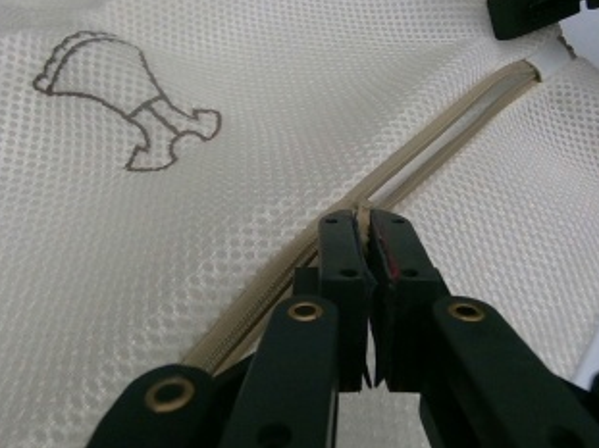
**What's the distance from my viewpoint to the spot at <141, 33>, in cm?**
Estimated at 21.3 cm.

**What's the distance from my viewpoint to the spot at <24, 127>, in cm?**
Estimated at 17.4 cm.

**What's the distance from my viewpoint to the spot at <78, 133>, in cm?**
Estimated at 18.0 cm.

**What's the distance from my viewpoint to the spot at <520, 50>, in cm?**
Estimated at 22.6 cm.

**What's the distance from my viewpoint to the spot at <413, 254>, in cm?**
Estimated at 8.7 cm.

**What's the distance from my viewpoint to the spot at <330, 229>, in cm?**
Estimated at 10.3 cm.

